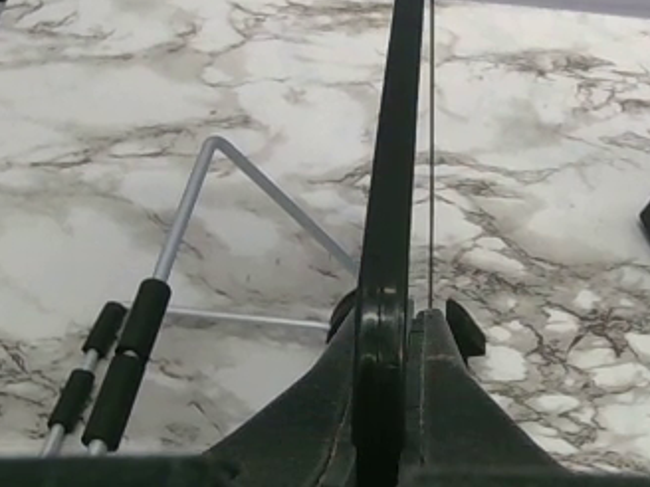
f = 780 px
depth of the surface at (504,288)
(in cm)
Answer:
41.5 cm
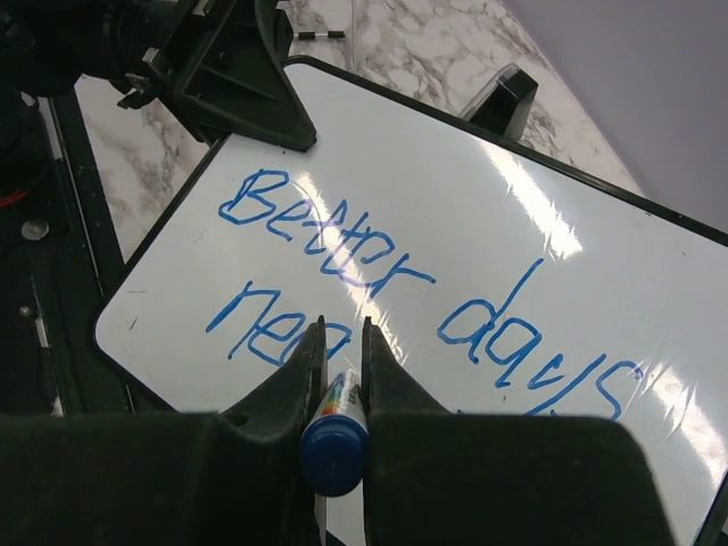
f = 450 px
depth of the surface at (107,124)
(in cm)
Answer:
60.2 cm
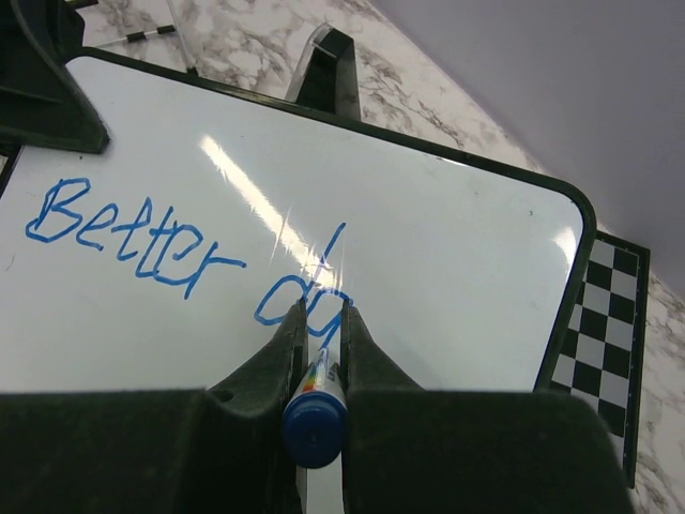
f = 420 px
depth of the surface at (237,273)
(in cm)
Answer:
20.5 cm
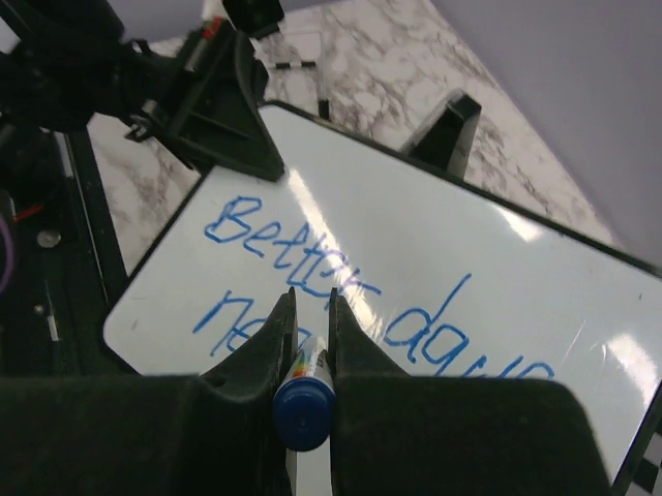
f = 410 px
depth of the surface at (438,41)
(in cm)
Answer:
79.8 cm
